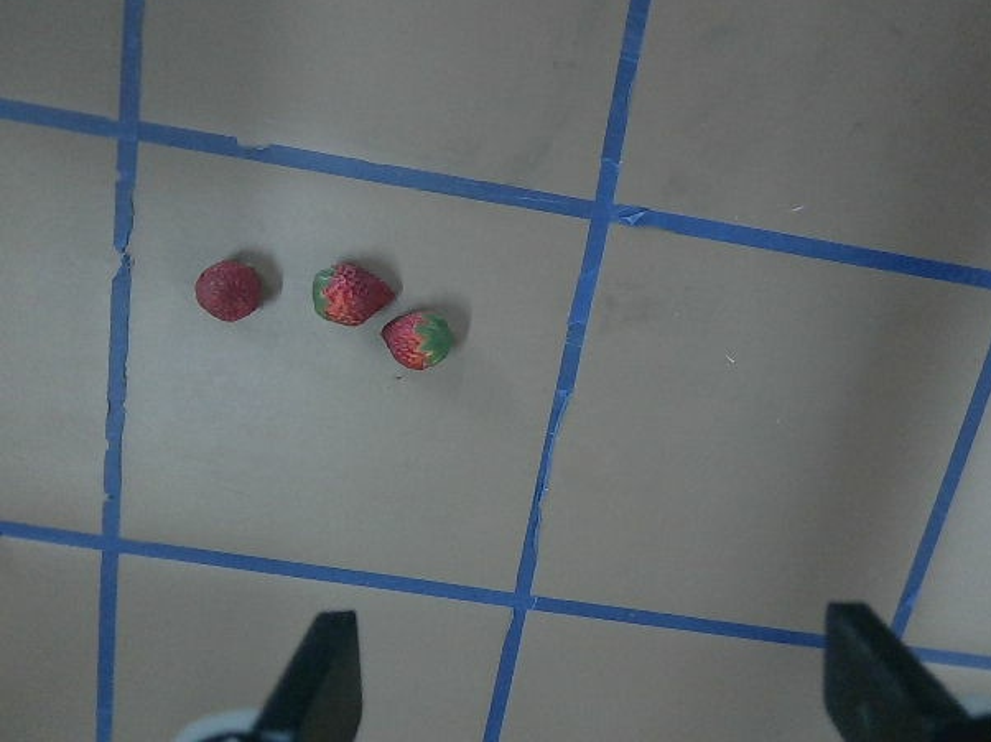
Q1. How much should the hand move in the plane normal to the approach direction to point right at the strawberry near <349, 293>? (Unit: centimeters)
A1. Move the gripper 10.4 centimeters to the left and 6.2 centimeters up.

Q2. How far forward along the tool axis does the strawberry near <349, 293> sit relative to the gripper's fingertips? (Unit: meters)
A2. Something like 0.227 meters.

